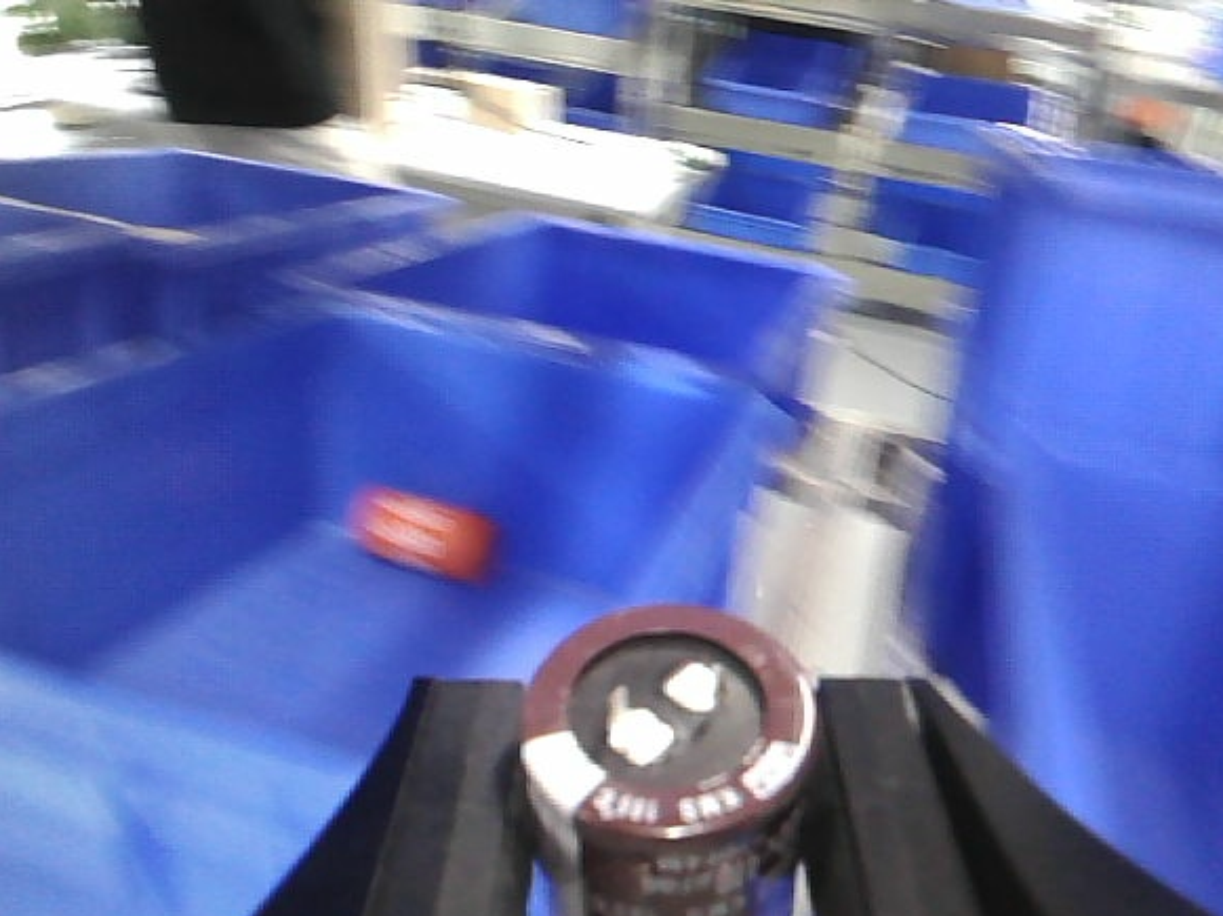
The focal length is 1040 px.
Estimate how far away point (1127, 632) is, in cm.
56.6
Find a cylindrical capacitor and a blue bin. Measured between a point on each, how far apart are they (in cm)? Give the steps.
Cylindrical capacitor: pixel (666, 714), depth ≈ 9.8 cm
Blue bin: pixel (1129, 567), depth ≈ 55.9 cm
Gap across the image ≈ 24.7 cm
Depth gap = 55.9 - 9.8 = 46.1 cm
Total distance = √(gap across the image² + depth gap²) = √(24.7² + 46.1²) = 52.3 cm
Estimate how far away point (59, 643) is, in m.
0.509
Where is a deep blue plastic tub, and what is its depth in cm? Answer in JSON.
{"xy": [733, 310], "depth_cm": 98.0}
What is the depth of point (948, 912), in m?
0.082
